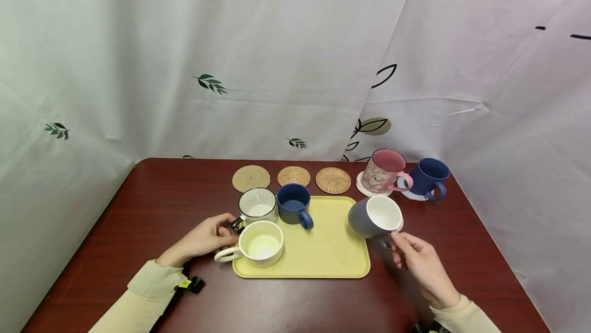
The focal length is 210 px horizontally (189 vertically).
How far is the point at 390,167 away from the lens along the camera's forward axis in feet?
1.74

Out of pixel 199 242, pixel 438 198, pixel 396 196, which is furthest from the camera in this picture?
pixel 396 196

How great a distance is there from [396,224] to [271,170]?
38.0 centimetres

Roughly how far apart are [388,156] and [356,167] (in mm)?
171

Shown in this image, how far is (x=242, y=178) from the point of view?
62.7 centimetres

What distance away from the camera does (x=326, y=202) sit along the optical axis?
58.5 centimetres

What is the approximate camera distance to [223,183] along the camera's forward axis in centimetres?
61.9

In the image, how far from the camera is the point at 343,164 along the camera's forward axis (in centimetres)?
72.1

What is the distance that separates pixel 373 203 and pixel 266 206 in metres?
0.26

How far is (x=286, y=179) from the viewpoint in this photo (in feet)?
2.08

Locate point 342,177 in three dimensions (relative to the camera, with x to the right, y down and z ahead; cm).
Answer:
(12.9, 3.6, 65.0)

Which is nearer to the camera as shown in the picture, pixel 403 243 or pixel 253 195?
pixel 403 243

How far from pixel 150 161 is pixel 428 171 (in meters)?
0.82

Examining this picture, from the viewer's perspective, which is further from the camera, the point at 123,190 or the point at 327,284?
the point at 123,190

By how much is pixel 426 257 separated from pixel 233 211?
1.467 feet

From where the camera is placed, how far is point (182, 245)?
431mm

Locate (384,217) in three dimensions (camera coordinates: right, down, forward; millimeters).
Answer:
(167, 110, 419)

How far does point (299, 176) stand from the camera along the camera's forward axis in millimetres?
646

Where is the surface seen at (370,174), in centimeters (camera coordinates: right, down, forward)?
(18.9, 2.3, 57.0)

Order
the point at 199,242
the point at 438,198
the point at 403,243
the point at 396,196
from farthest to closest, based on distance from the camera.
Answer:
the point at 396,196, the point at 438,198, the point at 199,242, the point at 403,243

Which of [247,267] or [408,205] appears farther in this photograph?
[408,205]

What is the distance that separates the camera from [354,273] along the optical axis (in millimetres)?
466

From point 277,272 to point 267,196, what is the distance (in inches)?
7.22
